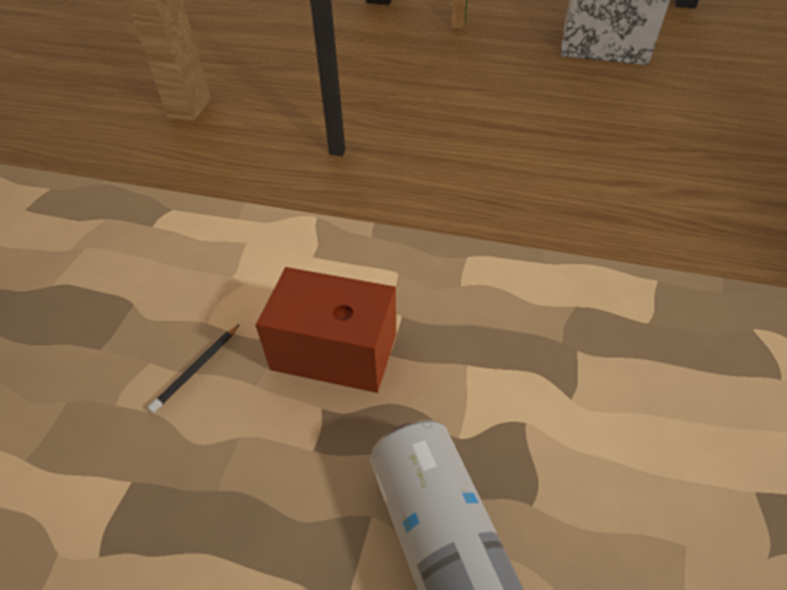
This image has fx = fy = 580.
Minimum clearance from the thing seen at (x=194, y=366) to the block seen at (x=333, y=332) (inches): 1.5 inches
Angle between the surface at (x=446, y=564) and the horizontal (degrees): 24 deg
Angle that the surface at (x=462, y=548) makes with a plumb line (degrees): 89 deg
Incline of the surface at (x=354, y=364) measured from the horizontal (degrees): 90 deg
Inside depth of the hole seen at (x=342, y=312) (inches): 0.2 inches
